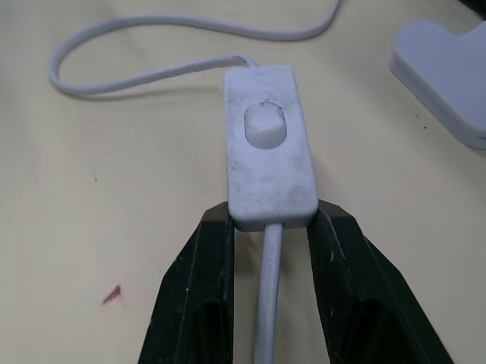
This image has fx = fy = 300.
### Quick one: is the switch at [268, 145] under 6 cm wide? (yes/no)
Yes

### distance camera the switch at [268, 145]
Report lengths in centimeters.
8.8 cm

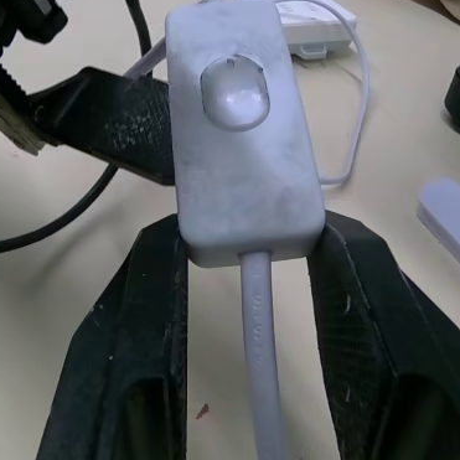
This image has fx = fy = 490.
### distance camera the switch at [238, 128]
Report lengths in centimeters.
9.2 cm

